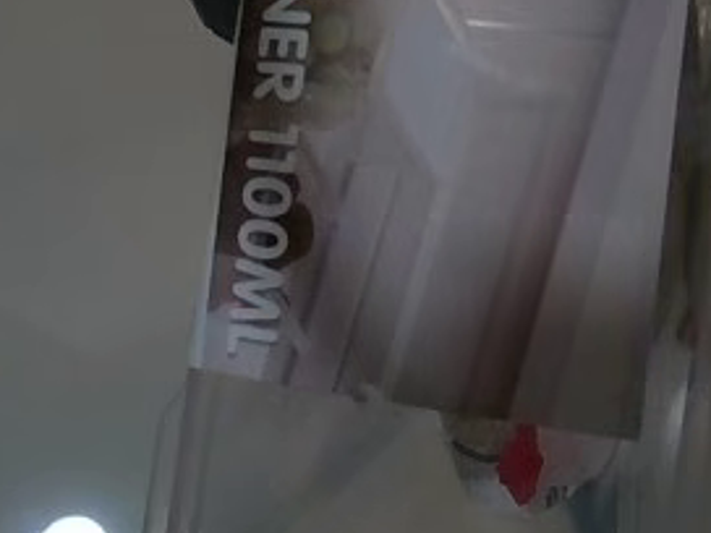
What's the 3D distance the spot at pixel (550, 468) to the spot at pixel (560, 273)?
=> approximately 17 mm
Camera-to-storage container located at (463, 333) range?
=> approximately 83 mm
depth of the spot at pixel (542, 218)
=> approximately 80 mm
Taking 200 mm as the threshold, is the spot at pixel (560, 273) beyond it from the camera? (yes/no)
=> no
Give the depth of the spot at pixel (636, 137) relative to the camera.
=> approximately 77 mm
What's the depth to the spot at pixel (618, 181)?
=> approximately 78 mm
